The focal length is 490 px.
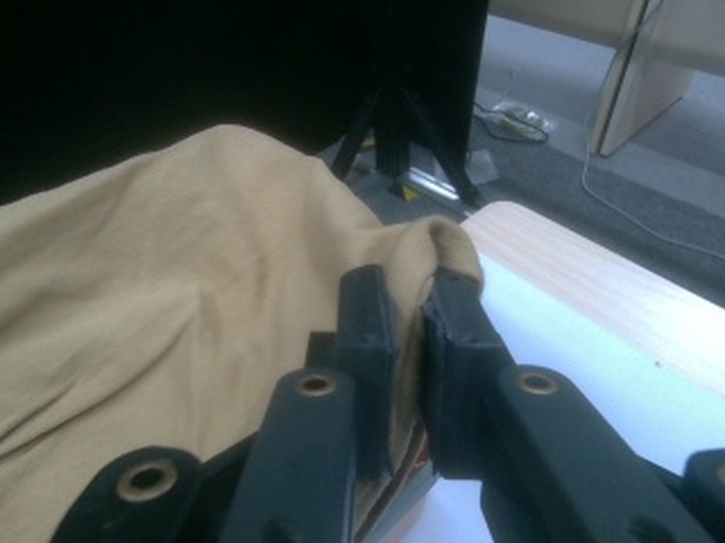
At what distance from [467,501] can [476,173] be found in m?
1.378

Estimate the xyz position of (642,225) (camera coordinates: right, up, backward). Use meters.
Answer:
(0.791, 0.132, -1.399)

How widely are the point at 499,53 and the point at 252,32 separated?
1476mm

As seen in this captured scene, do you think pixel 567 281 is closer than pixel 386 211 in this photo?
Yes

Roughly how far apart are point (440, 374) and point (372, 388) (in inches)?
0.43

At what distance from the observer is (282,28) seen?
112.8 cm

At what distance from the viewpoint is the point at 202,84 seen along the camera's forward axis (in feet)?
3.535

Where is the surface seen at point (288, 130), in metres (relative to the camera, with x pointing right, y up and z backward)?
(-0.199, 0.382, -1.326)

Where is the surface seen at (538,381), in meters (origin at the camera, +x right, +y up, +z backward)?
(0.025, -0.015, -0.069)

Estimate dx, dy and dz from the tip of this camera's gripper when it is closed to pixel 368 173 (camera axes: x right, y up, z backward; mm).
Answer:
(11, 329, -1500)

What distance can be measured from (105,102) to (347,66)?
2.092 feet

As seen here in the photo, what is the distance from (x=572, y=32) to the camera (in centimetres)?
148.8

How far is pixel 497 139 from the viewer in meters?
1.727

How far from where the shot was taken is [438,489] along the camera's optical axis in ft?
0.912

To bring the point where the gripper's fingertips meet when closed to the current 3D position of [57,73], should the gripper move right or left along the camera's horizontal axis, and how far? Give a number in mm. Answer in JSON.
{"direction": "left", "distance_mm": 549}

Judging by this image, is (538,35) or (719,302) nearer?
(719,302)

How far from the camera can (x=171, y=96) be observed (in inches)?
40.80

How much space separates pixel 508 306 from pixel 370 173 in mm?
1294

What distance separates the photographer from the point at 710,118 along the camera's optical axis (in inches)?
68.95

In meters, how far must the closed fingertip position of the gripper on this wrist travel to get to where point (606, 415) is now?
0.253

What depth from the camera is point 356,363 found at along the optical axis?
76 millimetres

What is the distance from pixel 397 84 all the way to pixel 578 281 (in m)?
1.067

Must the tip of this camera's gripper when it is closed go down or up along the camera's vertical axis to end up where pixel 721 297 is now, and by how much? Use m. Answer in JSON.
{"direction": "down", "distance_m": 0.057}

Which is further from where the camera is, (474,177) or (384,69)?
(474,177)

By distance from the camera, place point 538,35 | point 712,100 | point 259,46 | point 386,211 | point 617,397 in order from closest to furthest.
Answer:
point 617,397 < point 259,46 < point 386,211 < point 712,100 < point 538,35

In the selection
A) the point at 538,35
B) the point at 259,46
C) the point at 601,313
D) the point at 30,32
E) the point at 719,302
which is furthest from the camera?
the point at 538,35

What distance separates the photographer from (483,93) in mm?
1950
